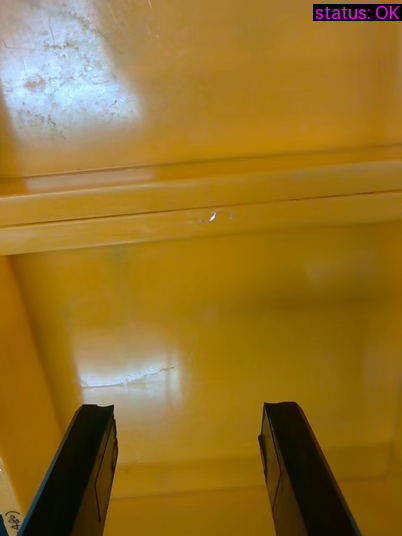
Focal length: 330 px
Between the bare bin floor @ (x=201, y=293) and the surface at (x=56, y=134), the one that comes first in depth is the surface at (x=56, y=134).
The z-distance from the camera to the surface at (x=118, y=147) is 21.7cm.
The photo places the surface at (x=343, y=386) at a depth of 27.8cm.
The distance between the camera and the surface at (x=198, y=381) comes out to 27.6cm.
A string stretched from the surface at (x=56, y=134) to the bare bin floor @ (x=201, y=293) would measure 14.9cm.
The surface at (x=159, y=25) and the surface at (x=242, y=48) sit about 5.1cm from each other.
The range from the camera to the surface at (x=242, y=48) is 19.9cm.
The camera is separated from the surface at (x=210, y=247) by 23.9cm.
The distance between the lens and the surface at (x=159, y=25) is 19.5cm.
